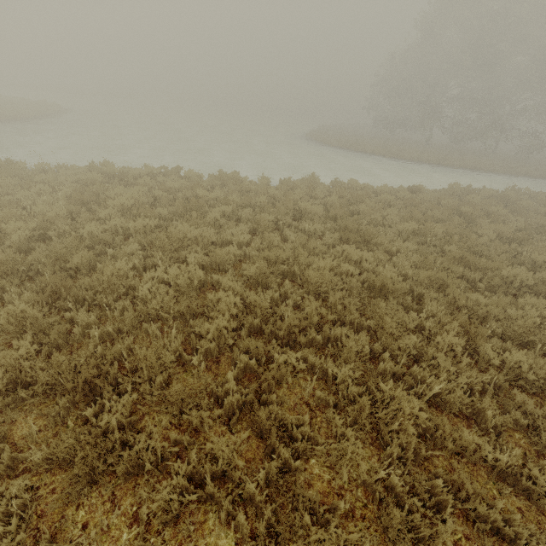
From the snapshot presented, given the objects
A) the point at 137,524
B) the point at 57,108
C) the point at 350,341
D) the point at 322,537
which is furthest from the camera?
the point at 57,108

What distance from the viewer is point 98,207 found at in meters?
7.89

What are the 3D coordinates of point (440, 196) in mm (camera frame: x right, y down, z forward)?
(7594, -3459, 12367)

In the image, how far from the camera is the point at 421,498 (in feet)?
9.52

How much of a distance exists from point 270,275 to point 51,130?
77.8 feet

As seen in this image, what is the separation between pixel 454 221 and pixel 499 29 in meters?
30.9

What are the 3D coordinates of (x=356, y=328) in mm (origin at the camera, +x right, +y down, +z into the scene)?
(1571, 1055, 5156)

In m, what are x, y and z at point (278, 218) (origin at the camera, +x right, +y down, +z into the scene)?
(0.18, -1.74, 8.77)

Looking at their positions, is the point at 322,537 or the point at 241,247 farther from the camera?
the point at 241,247

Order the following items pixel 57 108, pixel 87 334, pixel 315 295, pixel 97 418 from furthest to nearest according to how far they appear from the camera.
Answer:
pixel 57 108 → pixel 315 295 → pixel 87 334 → pixel 97 418

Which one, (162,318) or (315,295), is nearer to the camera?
(162,318)

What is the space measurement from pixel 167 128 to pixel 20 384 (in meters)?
30.8

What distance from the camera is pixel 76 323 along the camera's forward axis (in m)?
4.46

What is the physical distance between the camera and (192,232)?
6594mm

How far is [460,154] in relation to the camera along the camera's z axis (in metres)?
28.6

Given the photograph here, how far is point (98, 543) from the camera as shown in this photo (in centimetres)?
242

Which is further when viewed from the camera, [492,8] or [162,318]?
[492,8]

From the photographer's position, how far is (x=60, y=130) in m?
20.6

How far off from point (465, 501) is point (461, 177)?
972 inches

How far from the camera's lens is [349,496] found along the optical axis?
2971 mm
